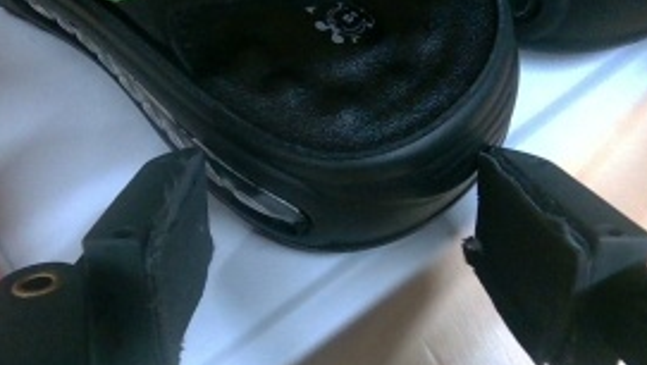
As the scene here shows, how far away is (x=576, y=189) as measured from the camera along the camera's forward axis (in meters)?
0.082

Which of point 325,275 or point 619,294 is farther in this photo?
point 325,275

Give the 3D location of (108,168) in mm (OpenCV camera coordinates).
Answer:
(-54, -4, 127)

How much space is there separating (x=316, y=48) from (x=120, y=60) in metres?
0.043

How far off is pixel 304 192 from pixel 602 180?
0.077 m

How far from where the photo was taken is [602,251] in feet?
0.228

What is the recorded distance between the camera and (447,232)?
122mm

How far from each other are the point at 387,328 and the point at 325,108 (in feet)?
0.167

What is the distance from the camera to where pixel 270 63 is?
10.5 cm

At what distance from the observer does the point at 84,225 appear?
12.1cm

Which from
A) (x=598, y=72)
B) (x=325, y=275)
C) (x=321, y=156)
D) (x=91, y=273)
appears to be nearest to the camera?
(x=91, y=273)

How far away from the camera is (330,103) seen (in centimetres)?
10.1

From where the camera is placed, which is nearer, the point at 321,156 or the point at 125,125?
the point at 321,156

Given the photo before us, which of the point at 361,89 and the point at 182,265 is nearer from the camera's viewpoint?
the point at 182,265

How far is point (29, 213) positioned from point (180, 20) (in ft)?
0.202

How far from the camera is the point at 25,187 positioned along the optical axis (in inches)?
4.93

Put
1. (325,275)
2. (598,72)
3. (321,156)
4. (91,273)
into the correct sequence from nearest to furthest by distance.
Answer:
(91,273) < (321,156) < (325,275) < (598,72)

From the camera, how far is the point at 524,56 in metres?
0.142

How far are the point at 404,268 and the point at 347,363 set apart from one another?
0.082 feet

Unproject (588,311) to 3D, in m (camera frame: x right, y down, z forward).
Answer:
(0.037, 0.018, 0.073)

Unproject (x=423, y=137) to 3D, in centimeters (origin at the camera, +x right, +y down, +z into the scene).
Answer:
(1.9, -0.8, 9.8)

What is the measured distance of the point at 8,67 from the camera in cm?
13.8

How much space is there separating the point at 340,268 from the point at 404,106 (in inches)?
1.58
